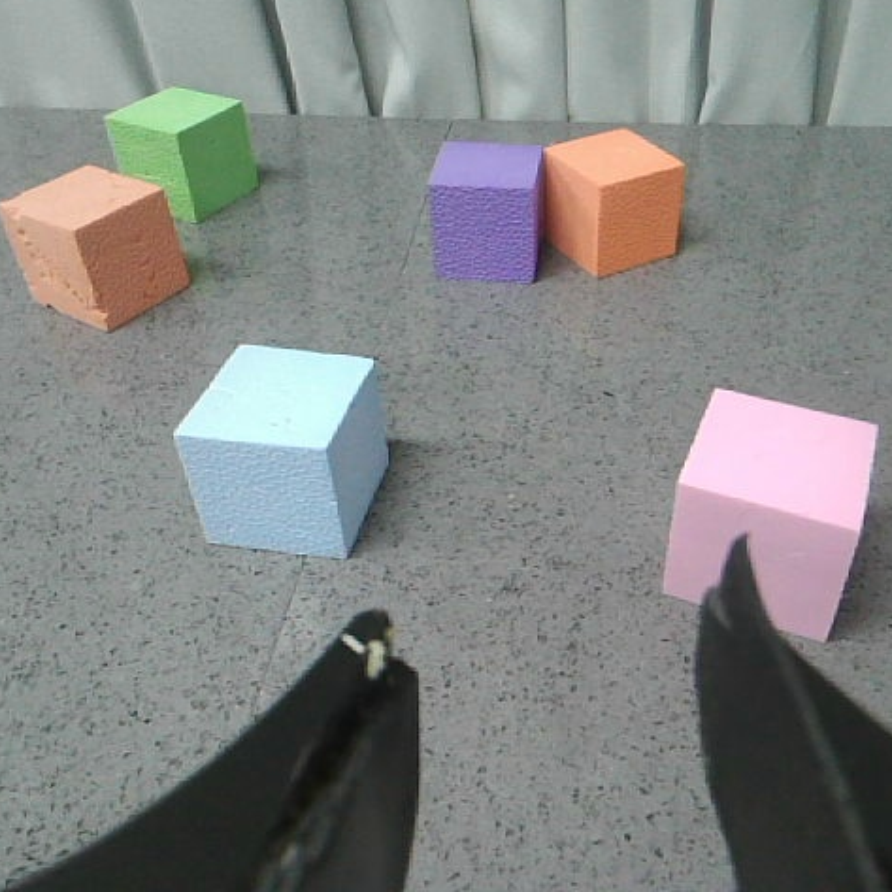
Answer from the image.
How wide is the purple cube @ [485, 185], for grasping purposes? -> 6.2 centimeters.
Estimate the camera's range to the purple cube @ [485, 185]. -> 51.1 centimeters.
